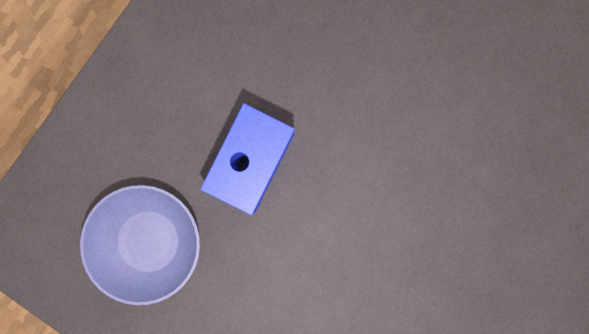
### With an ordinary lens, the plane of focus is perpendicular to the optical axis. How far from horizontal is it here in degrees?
Around 2 degrees.

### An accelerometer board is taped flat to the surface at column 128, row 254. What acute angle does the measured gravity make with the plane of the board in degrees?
Around 88 degrees.

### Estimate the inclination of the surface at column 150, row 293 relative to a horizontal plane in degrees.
Around 61 degrees.

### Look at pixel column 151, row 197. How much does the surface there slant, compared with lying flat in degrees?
Around 54 degrees.

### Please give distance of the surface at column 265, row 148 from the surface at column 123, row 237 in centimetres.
Around 20.5 centimetres.

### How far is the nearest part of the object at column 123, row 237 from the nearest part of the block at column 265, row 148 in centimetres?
Around 2.8 centimetres.

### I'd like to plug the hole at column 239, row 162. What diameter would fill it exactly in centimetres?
Around 2.0 centimetres.

